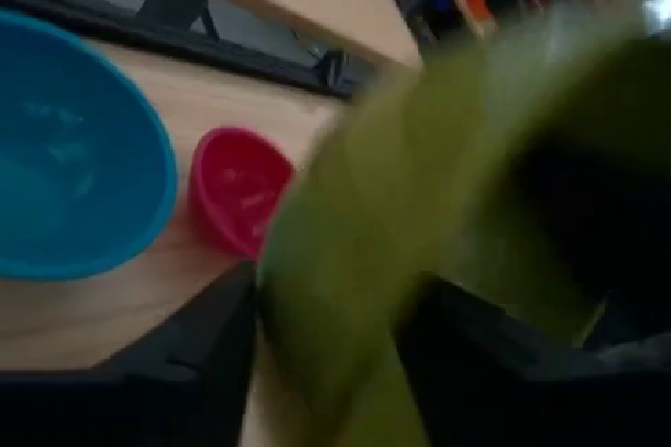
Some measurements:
Input: Does dragging the blue bowl at (13, 164) rightward take it away from the middle of the image?
Output: no
Input: If one sentence says the blue bowl at (13, 164) is not left of centre and another says the blue bowl at (13, 164) is not right of centre, which sentence is correct, the first or the second?
Output: the second
